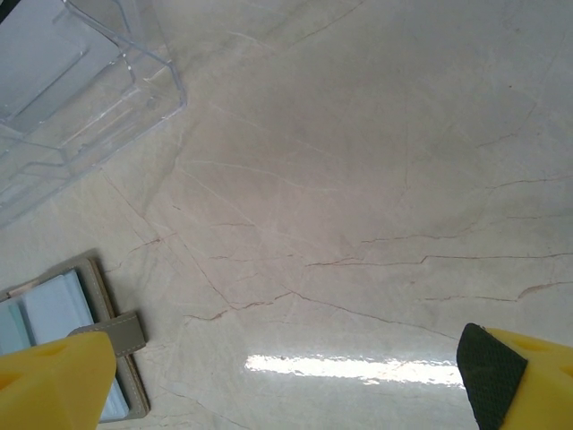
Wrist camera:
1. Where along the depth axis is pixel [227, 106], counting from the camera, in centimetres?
About 16.8 cm
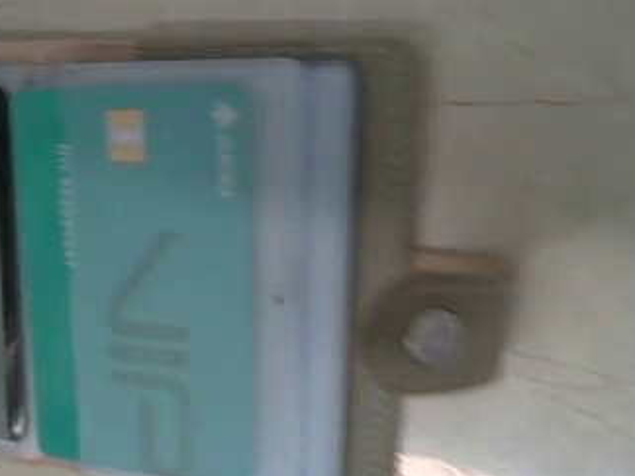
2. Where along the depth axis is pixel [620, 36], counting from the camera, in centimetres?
About 14.2 cm
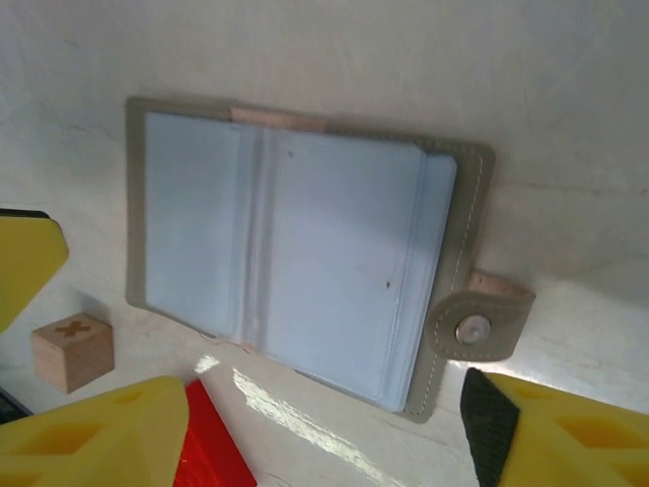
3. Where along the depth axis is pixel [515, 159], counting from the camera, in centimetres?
About 12.0 cm
